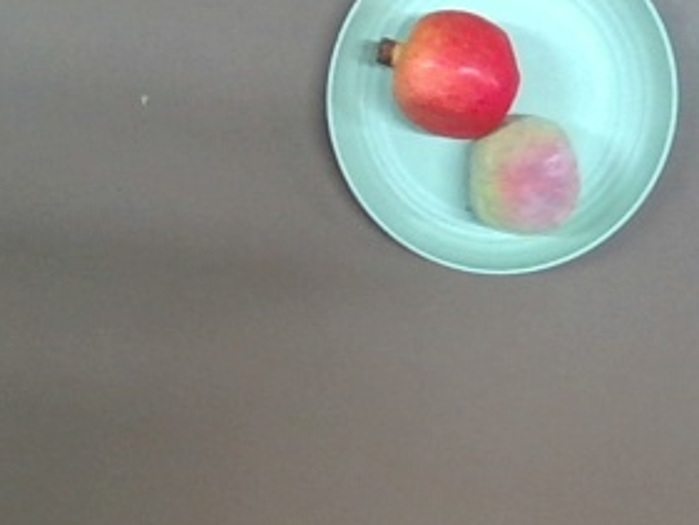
1. How far into the scene is pixel (100, 140), counting from the camera?
A) 66.9 centimeters
B) 117.1 centimeters
C) 204.9 centimeters
D) 358.6 centimeters
A
2. Taking depth into account, what's the distance between pixel (245, 3) and pixel (100, 140)?
A) 4.6 centimeters
B) 13.4 centimeters
C) 22.8 centimeters
D) 7.9 centimeters
B
3. Check which of pixel (603, 13) and pixel (21, 367) is farther from the camera.
A) pixel (603, 13)
B) pixel (21, 367)
B
